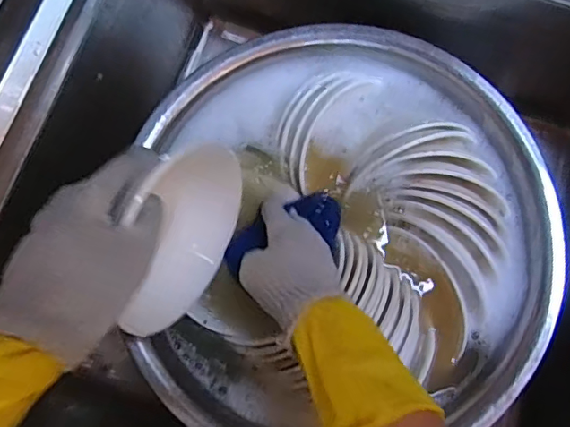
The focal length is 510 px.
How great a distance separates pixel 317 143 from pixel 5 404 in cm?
37.3

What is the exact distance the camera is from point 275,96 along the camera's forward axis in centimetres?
57.5

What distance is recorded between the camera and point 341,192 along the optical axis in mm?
572

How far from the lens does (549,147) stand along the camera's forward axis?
2.293 feet

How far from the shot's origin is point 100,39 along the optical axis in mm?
493

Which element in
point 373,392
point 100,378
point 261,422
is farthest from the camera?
point 100,378

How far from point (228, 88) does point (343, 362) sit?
33.5cm

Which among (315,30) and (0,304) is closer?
(0,304)

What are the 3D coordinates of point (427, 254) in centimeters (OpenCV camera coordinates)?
(15.7, 4.4, 55.5)

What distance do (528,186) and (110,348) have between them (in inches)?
20.50

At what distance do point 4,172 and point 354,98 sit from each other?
35.0 cm

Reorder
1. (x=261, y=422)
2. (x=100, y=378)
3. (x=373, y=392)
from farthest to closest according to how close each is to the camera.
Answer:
(x=100, y=378), (x=261, y=422), (x=373, y=392)

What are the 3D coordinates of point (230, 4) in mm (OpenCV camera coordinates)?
(-70, -277, 673)

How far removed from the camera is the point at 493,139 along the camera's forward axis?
0.563 meters

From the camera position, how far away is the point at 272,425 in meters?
0.523

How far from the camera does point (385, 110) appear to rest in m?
0.582

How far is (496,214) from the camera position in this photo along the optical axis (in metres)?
0.561

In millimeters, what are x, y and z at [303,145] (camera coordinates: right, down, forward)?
(22, -76, 561)

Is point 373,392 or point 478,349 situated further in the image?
point 478,349

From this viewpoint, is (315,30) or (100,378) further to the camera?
(100,378)

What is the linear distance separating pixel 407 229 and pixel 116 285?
0.321m

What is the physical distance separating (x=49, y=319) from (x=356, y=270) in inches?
11.14

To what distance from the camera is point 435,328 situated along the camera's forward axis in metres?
0.557
